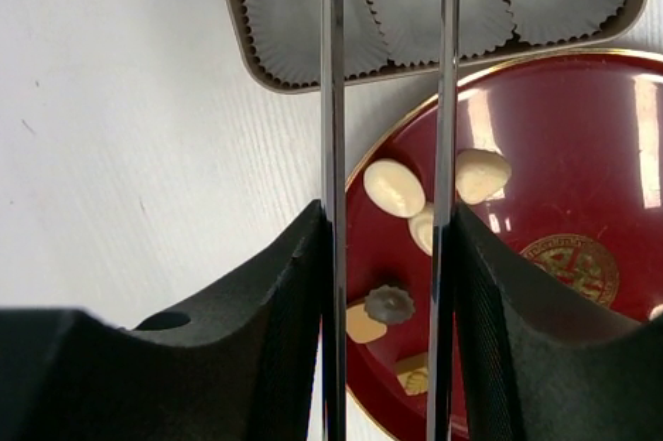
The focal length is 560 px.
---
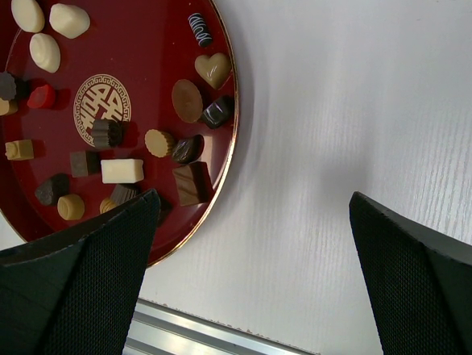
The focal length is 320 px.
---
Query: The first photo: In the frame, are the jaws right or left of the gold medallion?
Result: left
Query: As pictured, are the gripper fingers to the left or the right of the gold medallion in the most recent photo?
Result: right
